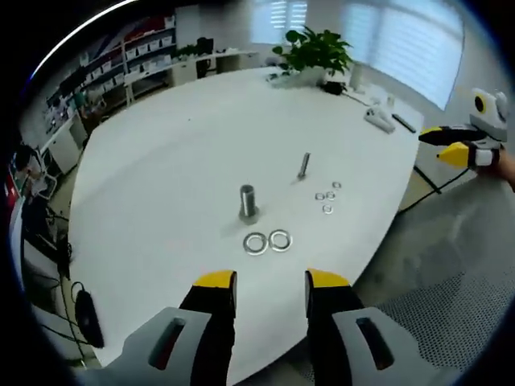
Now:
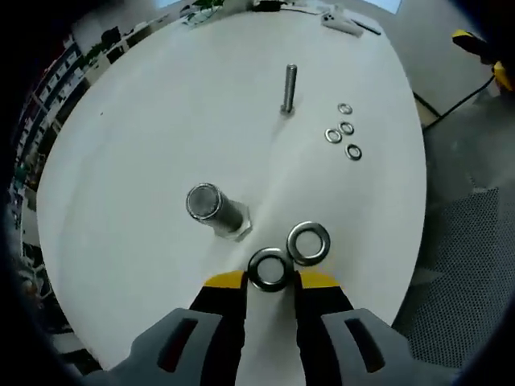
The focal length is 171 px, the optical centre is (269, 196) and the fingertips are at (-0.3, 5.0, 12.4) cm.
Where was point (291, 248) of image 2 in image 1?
[271, 238]
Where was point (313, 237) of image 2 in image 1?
[284, 238]
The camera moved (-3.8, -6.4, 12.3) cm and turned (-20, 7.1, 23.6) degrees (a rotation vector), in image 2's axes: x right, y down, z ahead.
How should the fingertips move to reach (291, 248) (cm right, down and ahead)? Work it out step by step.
Same point in image 1: (271, 238)
Lens distortion: small
Without the rotation = (271, 238) rotated by (20, -7.1, -23.6) degrees = (255, 179)
Parallax in y = 179 − 248 = -69 px
Pixels from centre = 179 − 196 = -17 px
Depth = (focal length × move down − pixels from centre × move ahead) / parallax = (171 × (-6.4) − (-17) × 12.3) / (-69) = (-1094.4 − (-209.1)) / (-69) = -885.3 / (-69) = 12.8 cm
Right of the camera ≈ 1.8 cm
Down from the camera ≈ 4.0 cm
From the fingertips = (right, down, depth) − fingertips = (1.8, 4.0, 12.8) − (-0.3, 5.0, 12.4) = (2.1, -1.0, 0.4) cm
Between the fingers? maybe
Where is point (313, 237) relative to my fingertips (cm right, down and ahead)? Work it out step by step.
Same point in image 1: (284, 238)
Lens distortion: small
Without the rotation = (284, 238) rotated by (20, -7.1, -23.6) degrees = (266, 174)
Parallax in y = 174 − 237 = -63 px
Pixels from centre = 174 − 196 = -22 px
Depth = (focal length × move down − pixels from centre × move ahead) / parallax = (171 × (-6.4) − (-22) × 12.3) / (-63) = (-1094.4 − (-270.6)) / (-63) = -823.8 / (-63) = 13.1 cm
Right of the camera ≈ 3.5 cm
Down from the camera ≈ 3.3 cm
From the fingertips = (right, down, depth) − fingertips = (3.5, 3.3, 13.1) − (-0.3, 5.0, 12.4) = (3.8, -1.7, 0.7) cm
Between the fingers? maybe
